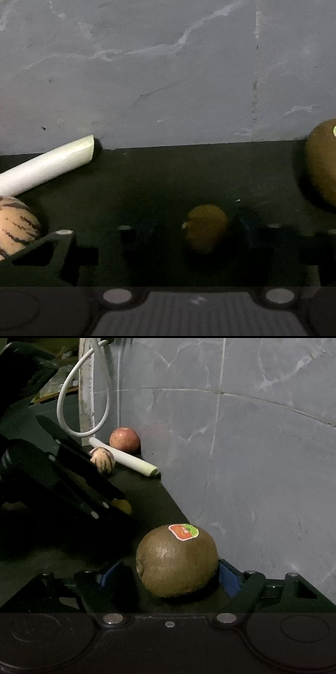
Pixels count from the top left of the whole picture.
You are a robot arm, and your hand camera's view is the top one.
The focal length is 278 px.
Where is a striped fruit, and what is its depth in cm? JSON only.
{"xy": [4, 227], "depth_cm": 13.5}
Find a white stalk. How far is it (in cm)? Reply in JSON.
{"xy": [6, 181], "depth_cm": 17.7}
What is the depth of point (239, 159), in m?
0.198
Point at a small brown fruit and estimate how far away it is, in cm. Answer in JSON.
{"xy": [206, 227], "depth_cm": 14.5}
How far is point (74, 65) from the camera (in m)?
0.161
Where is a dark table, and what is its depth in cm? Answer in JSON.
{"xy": [140, 173], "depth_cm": 19.9}
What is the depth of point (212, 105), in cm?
18.8
